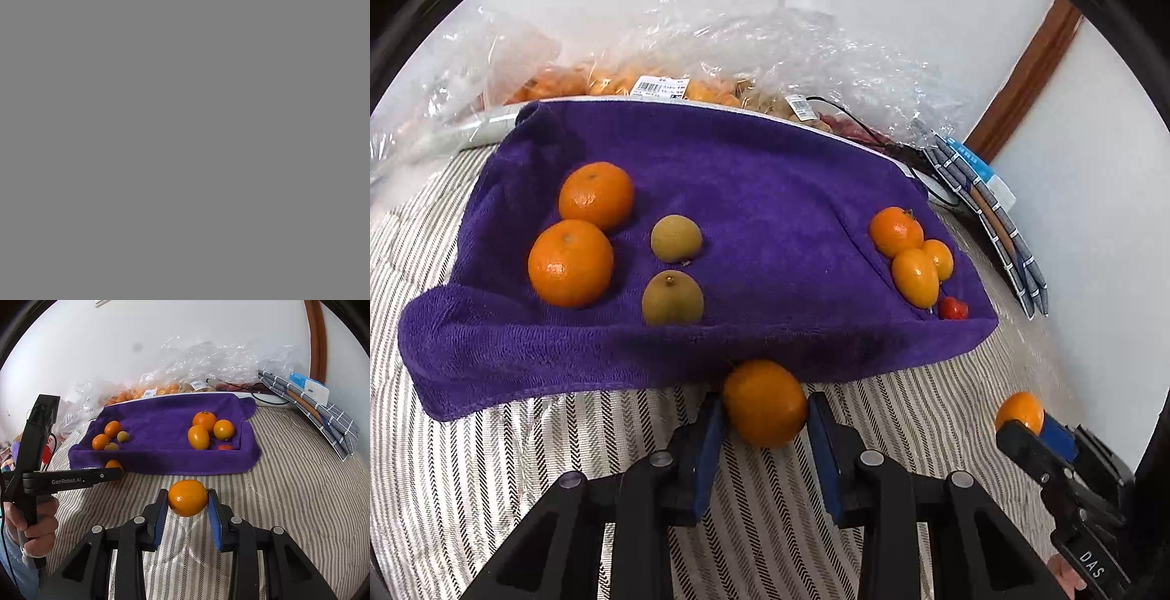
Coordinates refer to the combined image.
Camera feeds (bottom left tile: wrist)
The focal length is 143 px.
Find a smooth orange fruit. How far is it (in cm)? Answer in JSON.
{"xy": [187, 498], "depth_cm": 10.4}
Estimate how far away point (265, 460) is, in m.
0.194
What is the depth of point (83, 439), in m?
0.259
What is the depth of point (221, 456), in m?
0.168
